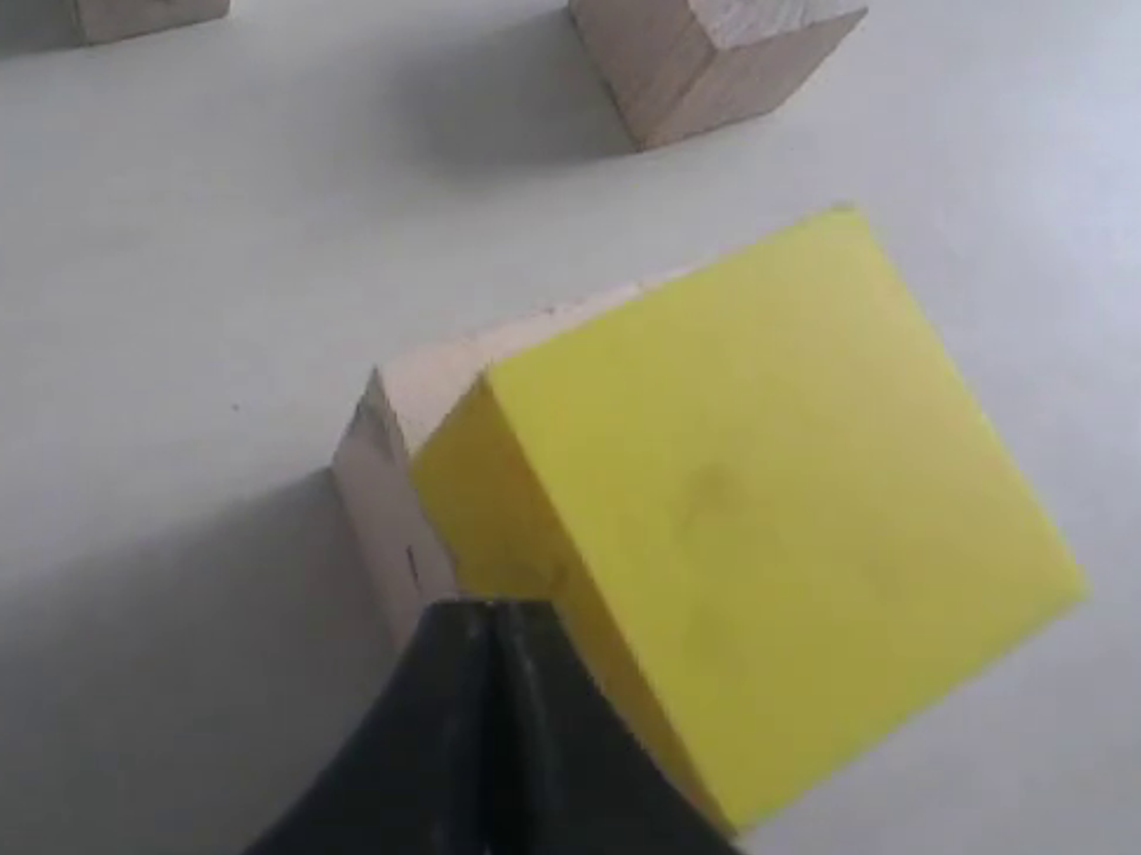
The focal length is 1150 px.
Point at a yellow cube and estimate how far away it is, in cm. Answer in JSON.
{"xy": [782, 532], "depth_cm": 14.5}
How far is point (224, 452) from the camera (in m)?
0.272
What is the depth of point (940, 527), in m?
0.150
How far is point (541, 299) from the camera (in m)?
0.304
